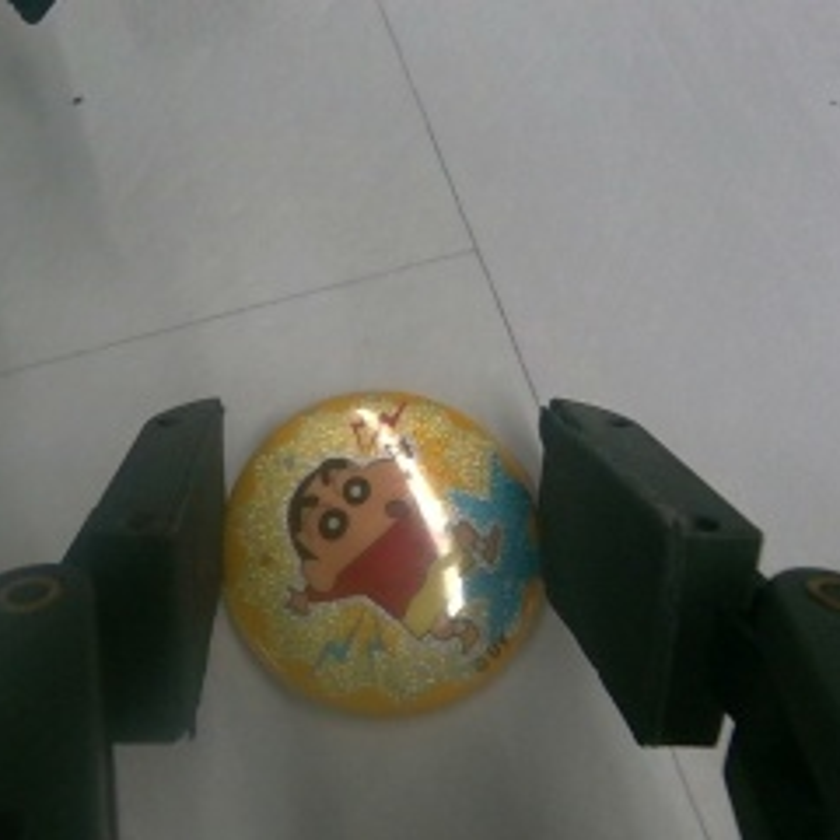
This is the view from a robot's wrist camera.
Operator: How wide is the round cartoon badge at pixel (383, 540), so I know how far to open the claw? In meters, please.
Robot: Approx. 0.041 m.
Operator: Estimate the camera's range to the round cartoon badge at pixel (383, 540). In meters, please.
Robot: Approx. 0.103 m.
